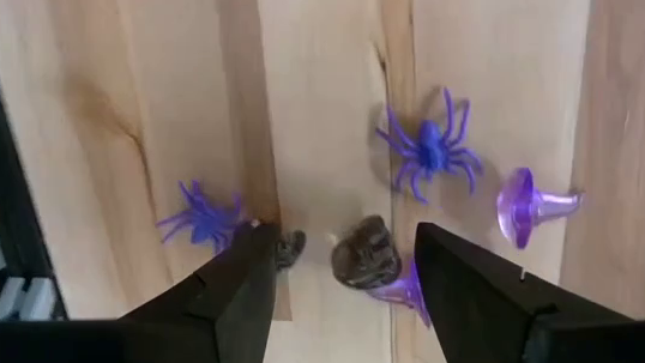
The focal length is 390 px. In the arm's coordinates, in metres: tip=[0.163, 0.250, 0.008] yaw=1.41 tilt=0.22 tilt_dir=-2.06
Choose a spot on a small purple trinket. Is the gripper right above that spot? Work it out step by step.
Small purple trinket: at (530, 206)
Where the gripper would land: (359, 216)
Gap right in the picture ~ 0.049 m
Gap up in the picture ~ 0.008 m
Picture right, in the arm's axes = (cos(yaw), sin(yaw)) = (cos(1.41), sin(1.41)) = (0.160, 0.987)
Picture up, in the arm's axes = (-sin(yaw), cos(yaw)) = (-0.987, 0.160)
Move = gap right * picture right + gap up * picture up = 0.049 * (0.160, 0.987) + 0.008 * (-0.987, 0.160) = (0.000, 0.050) m
Target = tip + move = (0.163, 0.250) + (0.000, 0.050) = (0.163, 0.300) m
Distance to move = sqrt(0.000**2 + 0.050**2) = 0.050 m
Lined up (within 0.02 m)? 0.050 >= 0.02, so no
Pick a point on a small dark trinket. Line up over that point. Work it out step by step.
Small dark trinket: at (365, 255)
Where the gripper would land: (359, 216)
Gap right in the picture ~ 0.002 m
Gap up in the picture ~ -0.013 m
Picture right, in the arm's axes = (cos(yaw), sin(yaw)) = (cos(1.41), sin(1.41)) = (0.160, 0.987)
Picture up, in the arm's axes = (-sin(yaw), cos(yaw)) = (-0.987, 0.160)
Move = gap right * picture right + gap up * picture up = 0.002 * (0.160, 0.987) + (-0.013) * (-0.987, 0.160) = (0.013, 0.000) m
Target = tip + move = (0.163, 0.250) + (0.013, 0.000) = (0.176, 0.250) m
Distance to move = sqrt(0.013**2 + 0.000**2) = 0.013 m
Already lined up (within 0.02 m)? 0.013 < 0.02, so yes
